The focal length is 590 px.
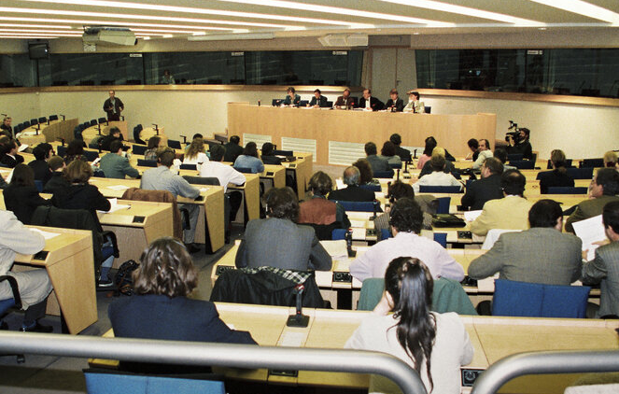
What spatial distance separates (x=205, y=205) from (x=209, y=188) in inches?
19.8

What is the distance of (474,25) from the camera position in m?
12.4

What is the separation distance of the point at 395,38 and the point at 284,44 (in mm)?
3299

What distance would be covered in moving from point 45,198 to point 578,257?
5.93 meters

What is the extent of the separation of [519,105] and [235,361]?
14880 millimetres

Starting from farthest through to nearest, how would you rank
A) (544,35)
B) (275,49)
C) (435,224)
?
(275,49), (544,35), (435,224)

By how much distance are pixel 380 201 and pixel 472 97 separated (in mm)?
10041

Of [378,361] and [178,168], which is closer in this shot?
[378,361]

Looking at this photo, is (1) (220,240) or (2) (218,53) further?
(2) (218,53)

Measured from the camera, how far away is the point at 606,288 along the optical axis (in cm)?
397

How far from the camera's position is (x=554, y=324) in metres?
3.27

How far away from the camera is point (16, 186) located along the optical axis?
5.66 meters

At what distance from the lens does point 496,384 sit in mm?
1382

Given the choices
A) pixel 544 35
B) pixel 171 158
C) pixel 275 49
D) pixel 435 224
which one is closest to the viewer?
pixel 435 224

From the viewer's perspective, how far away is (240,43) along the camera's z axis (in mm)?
18199

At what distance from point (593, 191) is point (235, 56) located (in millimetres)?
15077

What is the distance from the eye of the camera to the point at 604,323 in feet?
10.8

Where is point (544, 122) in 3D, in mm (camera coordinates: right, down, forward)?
(5715, -1806, 14492)

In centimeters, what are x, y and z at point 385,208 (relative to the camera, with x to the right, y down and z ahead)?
(81, 12, 635)

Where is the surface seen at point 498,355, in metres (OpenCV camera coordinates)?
(0.92, 0.77, 2.92)

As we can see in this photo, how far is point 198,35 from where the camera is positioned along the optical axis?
16.8 metres

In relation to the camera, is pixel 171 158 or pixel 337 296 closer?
pixel 337 296

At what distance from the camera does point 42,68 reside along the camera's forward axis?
21517 mm
